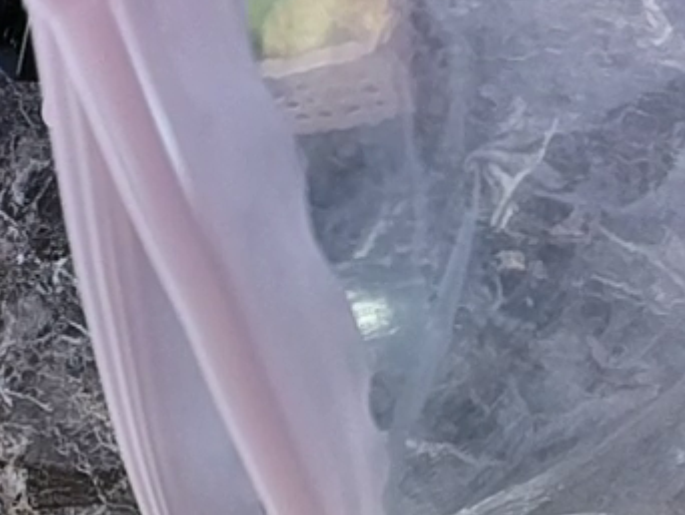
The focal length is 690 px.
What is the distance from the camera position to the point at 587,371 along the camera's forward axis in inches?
11.44

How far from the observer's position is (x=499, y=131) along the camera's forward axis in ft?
1.09

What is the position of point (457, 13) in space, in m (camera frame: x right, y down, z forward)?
(0.061, -0.129, 0.345)

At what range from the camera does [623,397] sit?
0.28 metres

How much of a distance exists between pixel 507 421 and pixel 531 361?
0.096ft

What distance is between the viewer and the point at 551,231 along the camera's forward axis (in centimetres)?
31.5

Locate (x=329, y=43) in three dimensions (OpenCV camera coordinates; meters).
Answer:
(-0.007, -0.109, 0.338)

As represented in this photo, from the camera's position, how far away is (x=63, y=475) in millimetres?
379

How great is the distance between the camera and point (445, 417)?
1.001 feet

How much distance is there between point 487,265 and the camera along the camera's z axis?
0.32 metres

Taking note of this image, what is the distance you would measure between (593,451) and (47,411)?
1.049ft

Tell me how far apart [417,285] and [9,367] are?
0.930 feet

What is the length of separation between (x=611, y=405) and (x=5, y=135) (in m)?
0.48

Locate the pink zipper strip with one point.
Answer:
(191, 285)

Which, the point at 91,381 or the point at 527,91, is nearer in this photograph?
the point at 527,91

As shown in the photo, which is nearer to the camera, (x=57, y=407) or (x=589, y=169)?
(x=589, y=169)

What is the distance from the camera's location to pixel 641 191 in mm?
304
